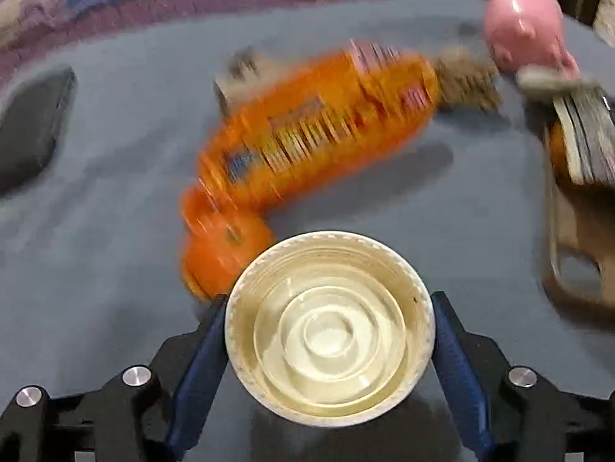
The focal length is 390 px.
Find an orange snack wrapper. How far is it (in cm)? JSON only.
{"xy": [347, 109], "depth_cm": 20.3}
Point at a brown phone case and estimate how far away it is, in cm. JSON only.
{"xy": [592, 226], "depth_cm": 17.9}
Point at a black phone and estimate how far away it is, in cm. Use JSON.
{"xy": [25, 140], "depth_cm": 23.2}
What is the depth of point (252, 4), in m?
1.013
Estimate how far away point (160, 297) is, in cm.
16.3
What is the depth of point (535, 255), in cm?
17.2
